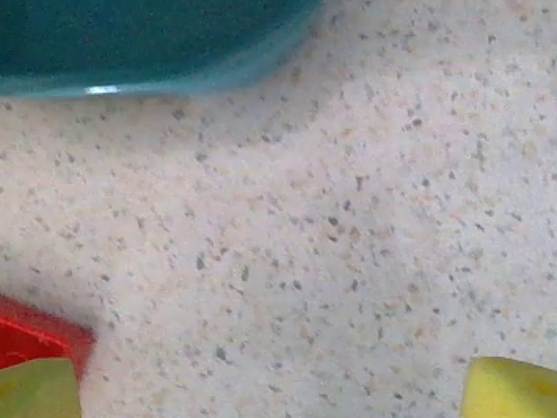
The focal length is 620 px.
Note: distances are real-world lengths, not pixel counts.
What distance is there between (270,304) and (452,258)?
6.2 centimetres

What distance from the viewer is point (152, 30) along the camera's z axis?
0.704ft

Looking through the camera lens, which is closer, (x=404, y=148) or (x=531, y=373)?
(x=531, y=373)

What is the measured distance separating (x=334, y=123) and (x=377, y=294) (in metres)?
0.06

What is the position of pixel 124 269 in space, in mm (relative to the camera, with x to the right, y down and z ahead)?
(-54, 21, 217)

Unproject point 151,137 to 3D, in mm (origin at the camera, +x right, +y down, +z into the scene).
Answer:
(-45, -26, 217)

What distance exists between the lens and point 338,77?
8.27 inches

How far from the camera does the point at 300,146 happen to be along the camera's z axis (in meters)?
0.21

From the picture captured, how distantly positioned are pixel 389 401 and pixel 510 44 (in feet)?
0.41

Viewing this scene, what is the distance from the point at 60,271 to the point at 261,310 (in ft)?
0.24

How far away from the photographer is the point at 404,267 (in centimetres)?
20.6

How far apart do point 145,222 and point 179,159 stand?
0.03 meters

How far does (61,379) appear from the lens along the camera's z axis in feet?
0.29

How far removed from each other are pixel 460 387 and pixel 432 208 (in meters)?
0.06

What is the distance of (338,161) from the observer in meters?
0.21

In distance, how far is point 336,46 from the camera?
0.690 ft

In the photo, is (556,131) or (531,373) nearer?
(531,373)

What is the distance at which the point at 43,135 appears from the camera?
0.727 feet

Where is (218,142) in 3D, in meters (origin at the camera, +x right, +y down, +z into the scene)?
(-0.021, -0.024, 0.214)

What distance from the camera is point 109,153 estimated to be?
21.9 cm

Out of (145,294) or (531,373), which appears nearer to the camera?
(531,373)
